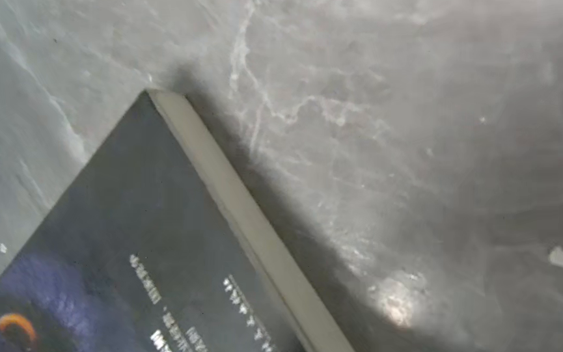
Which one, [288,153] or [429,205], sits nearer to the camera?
[429,205]

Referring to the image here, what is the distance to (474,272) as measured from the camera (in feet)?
0.322

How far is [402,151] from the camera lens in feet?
0.344

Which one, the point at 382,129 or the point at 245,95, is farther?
the point at 245,95

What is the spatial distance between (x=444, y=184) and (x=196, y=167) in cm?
6.4

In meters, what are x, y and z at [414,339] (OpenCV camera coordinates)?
(0.035, 0.040, 0.108)

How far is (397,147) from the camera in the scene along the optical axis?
10.5 cm

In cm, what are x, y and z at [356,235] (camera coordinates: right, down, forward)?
(2.1, 1.5, 11.4)

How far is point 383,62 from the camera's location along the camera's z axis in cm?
10.5

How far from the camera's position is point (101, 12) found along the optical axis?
0.514 feet

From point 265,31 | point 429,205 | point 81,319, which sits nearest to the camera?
point 429,205

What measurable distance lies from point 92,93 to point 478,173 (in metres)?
0.131

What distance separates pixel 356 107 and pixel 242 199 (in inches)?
1.59

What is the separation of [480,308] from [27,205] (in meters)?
0.176

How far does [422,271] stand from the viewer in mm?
105

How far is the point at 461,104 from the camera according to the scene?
9.6 cm

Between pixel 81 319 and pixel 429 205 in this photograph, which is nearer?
pixel 429 205

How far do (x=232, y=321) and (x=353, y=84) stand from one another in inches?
2.62

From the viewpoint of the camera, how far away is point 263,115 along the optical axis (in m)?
0.126

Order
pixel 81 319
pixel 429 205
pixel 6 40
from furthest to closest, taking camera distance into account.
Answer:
1. pixel 6 40
2. pixel 81 319
3. pixel 429 205

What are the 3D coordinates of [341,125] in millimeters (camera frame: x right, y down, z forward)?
(16, -12, 113)

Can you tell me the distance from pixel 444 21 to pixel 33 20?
0.487 feet

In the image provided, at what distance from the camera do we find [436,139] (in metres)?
0.100
